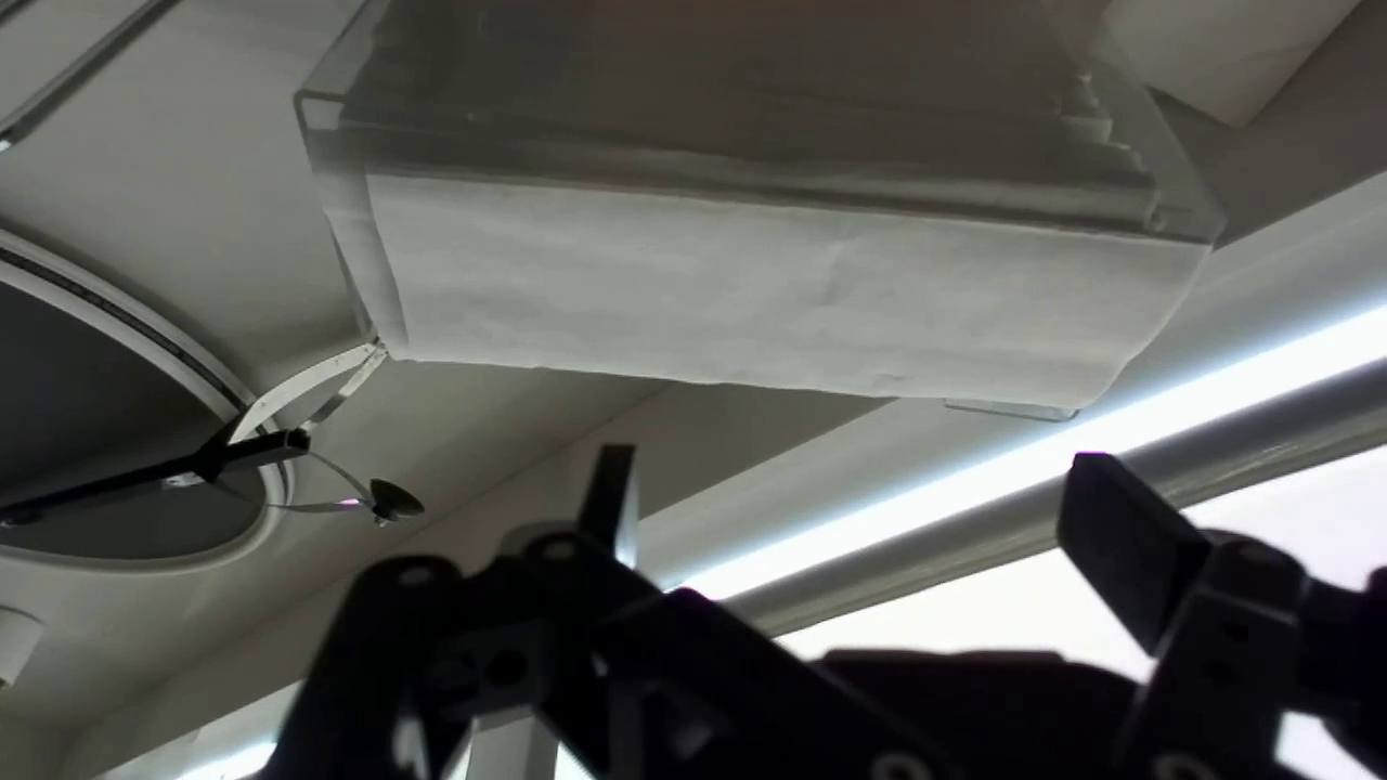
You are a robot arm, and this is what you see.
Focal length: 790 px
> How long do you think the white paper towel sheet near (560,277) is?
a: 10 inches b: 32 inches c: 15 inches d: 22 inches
a
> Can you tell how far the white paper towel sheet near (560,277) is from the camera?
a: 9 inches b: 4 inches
a
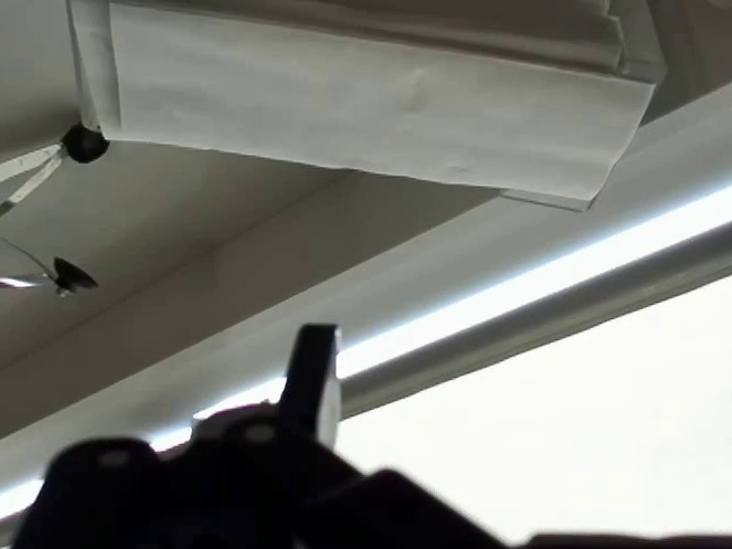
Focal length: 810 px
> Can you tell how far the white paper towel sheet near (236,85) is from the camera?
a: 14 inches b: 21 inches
a
